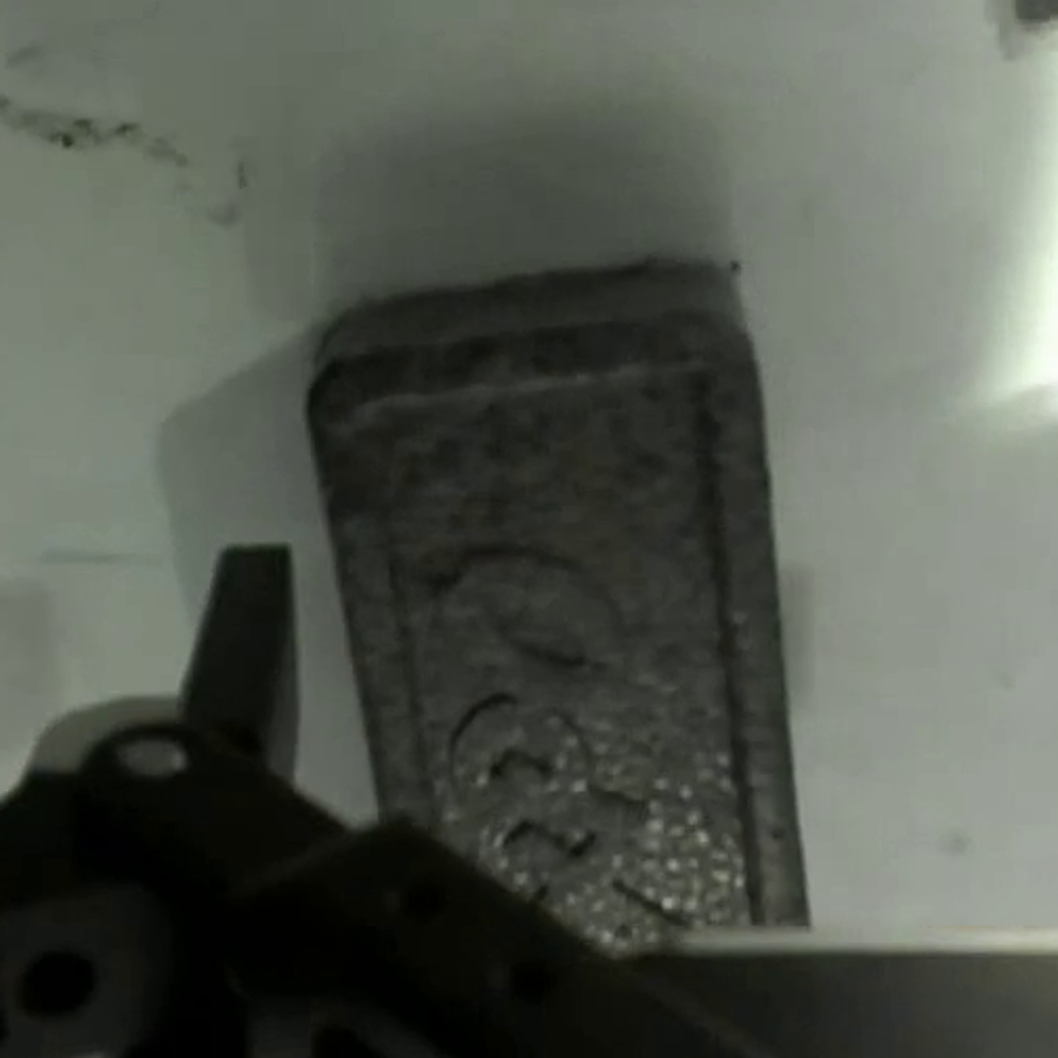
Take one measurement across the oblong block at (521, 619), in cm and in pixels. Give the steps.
Physical span ~ 5.1 cm
Opposite edges: (351, 646), (775, 581)
Span in pixels = sqrt((775 - 351)**2 + (646 - 581)**2) = 429 px
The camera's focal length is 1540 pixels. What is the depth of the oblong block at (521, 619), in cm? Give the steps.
Distance = focal length * physical span / span in pixels = 1540 * 5.1 / 429 = 18.3 cm
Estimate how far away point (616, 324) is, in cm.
18.0
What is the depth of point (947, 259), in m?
0.186
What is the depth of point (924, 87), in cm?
18.1
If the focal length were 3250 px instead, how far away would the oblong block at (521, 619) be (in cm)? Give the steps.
Distance = focal length * physical span / span in pixels = 3250 * 5.1 / 429 = 38.6 cm
